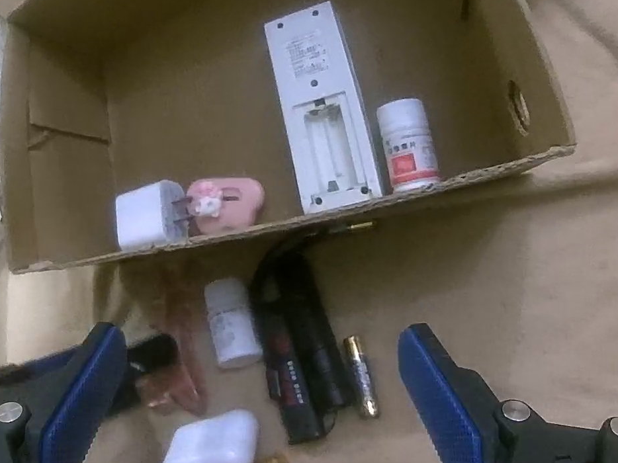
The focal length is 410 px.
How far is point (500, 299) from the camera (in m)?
0.17
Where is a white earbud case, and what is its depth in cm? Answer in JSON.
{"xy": [210, 448], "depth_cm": 18.2}
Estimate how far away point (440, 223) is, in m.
0.19
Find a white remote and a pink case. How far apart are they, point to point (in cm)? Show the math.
White remote: at (321, 107), depth ≈ 21.7 cm
Pink case: at (232, 203), depth ≈ 24.6 cm
Difference across the image ≈ 7.3 cm
Depth difference = 24.6 - 21.7 = 2.9 cm
Straight-line distance = sqrt(difference across the image^2 + depth difference^2) = sqrt(7.3^2 + 2.9^2) = 7.9 cm
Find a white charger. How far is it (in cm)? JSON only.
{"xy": [149, 216], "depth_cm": 25.5}
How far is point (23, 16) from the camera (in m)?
0.23
